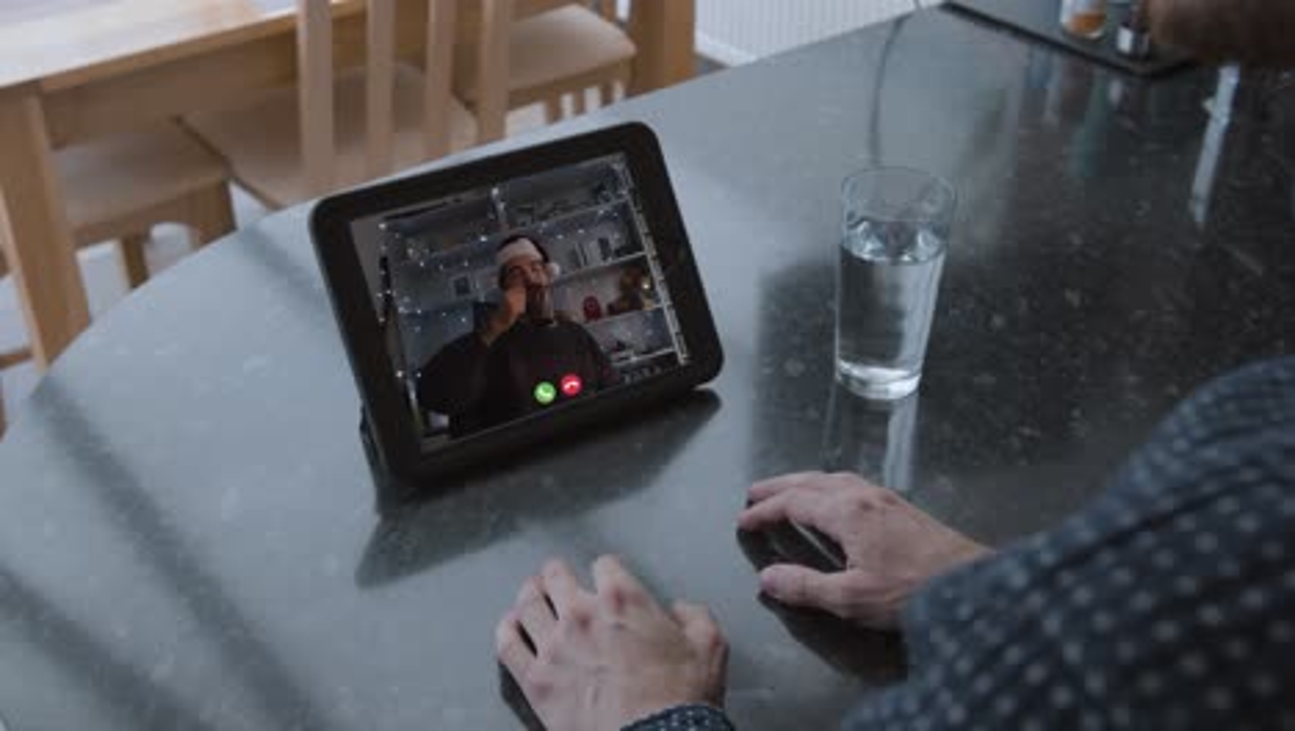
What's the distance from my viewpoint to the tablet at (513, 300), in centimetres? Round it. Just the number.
129
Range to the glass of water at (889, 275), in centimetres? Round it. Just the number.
133
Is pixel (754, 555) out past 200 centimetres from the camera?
no
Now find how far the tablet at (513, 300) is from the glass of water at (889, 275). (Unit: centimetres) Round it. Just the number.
23
